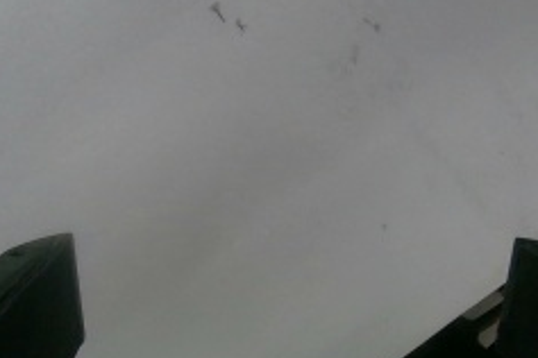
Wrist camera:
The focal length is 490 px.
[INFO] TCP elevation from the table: 91 mm
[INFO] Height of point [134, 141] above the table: 0 mm
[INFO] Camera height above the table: 201 mm
